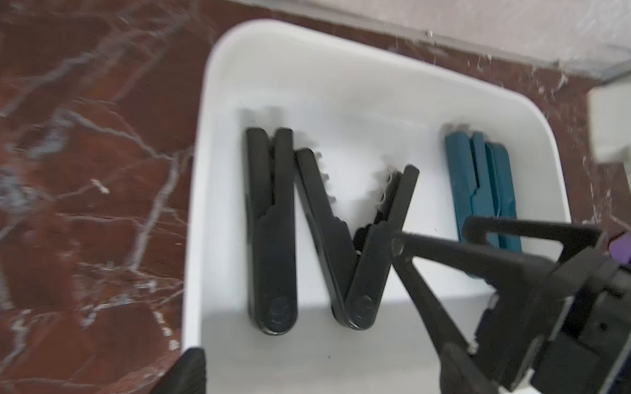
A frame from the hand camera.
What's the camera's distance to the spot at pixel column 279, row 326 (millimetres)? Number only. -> 264
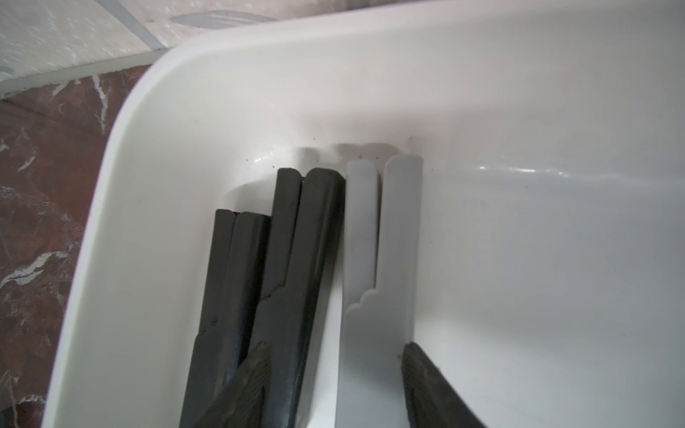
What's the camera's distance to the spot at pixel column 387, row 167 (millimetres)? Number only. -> 112
